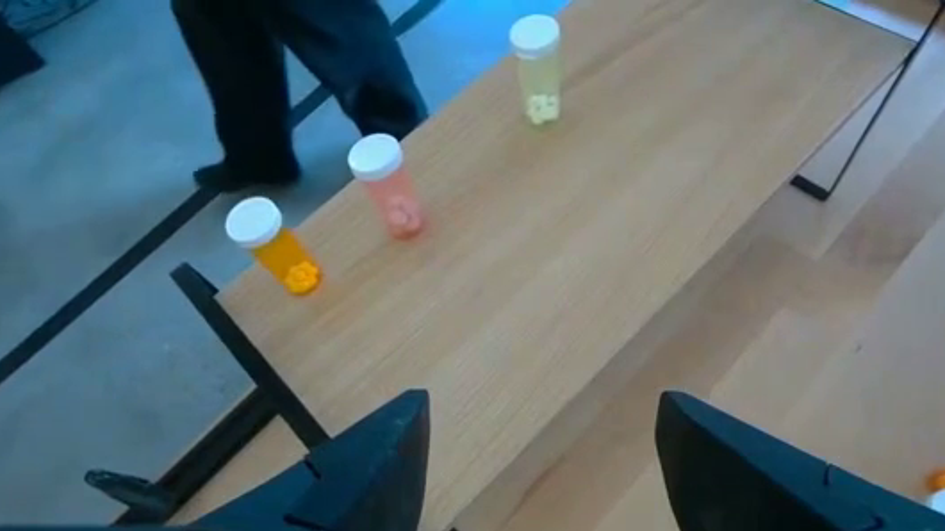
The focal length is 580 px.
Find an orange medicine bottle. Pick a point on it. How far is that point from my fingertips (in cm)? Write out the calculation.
Where the fingertips would meet: pixel (541, 428), depth ≈ 11.0 cm
Orange medicine bottle: pixel (255, 230), depth ≈ 28.1 cm
Forward = object depth - fingertip depth = 28.1 - 11.0 = 17.1 cm
Right of the fingertips ≈ -12.3 cm
Down from the fingertips ≈ -6.6 cm
Total distance = √(forward² + right² + down²) = √(17.1² + (-12.3)² + (-6.6)²) = 22.1 cm
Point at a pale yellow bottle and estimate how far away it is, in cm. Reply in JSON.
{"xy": [537, 34], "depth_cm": 30.7}
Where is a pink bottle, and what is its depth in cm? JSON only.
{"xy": [378, 152], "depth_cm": 28.8}
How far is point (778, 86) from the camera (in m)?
0.34
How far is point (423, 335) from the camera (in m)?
0.31
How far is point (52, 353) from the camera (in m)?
1.55
